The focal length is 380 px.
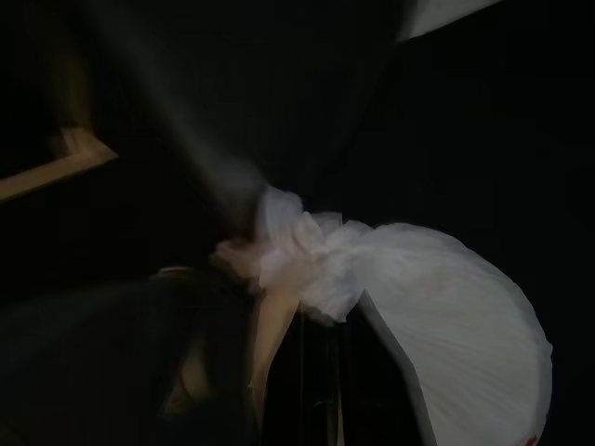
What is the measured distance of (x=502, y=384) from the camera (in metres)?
0.119

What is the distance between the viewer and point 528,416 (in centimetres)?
11.9

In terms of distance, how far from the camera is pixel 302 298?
8.9 centimetres

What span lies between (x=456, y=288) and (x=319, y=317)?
0.072 meters

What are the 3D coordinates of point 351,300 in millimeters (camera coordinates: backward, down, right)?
(-86, 19, 13)

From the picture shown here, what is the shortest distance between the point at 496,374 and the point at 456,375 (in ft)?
0.041

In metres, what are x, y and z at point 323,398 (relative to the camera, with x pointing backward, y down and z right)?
(-0.070, 0.033, 0.005)

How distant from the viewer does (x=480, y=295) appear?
13.9 centimetres

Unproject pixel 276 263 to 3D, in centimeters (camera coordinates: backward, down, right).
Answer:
(-8.0, 0.9, -0.4)

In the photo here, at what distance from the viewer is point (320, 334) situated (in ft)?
0.259

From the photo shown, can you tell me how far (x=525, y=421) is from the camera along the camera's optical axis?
11.8 centimetres

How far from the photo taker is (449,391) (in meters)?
0.119

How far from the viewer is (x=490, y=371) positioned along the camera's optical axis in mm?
119

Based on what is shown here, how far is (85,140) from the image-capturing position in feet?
1.924
